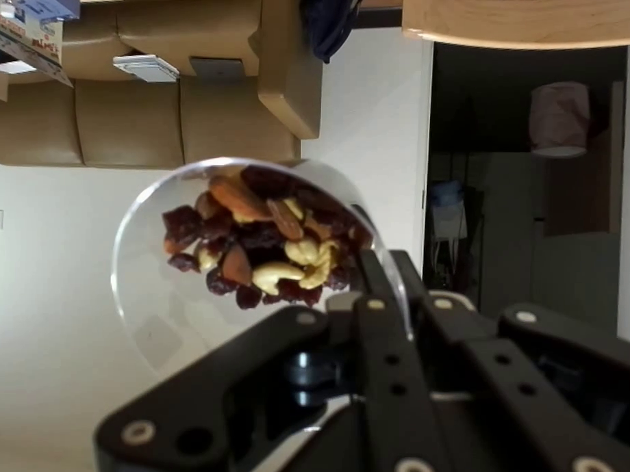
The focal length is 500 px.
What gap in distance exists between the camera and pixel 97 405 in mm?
2387

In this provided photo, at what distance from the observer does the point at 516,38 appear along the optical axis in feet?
2.433

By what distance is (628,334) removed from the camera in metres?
2.072

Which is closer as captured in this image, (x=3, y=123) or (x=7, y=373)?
(x=3, y=123)

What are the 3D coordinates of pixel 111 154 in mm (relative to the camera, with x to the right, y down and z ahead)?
(-916, -368, 2217)

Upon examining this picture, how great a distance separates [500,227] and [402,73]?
2565 mm

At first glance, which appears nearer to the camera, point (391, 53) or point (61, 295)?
point (391, 53)

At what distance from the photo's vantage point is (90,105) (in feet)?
7.049

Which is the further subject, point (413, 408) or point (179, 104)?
point (179, 104)

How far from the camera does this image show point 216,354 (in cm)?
10.6

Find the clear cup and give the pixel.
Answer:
(146,262)

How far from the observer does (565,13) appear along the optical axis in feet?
2.408

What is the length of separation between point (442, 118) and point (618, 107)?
106.2cm

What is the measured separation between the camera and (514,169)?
170.29 inches

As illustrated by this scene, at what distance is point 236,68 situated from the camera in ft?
5.639

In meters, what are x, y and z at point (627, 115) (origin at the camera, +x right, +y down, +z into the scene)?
(1.214, -0.468, 2.012)

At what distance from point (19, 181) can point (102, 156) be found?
59.7 cm

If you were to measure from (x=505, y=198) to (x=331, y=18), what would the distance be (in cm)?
314.8
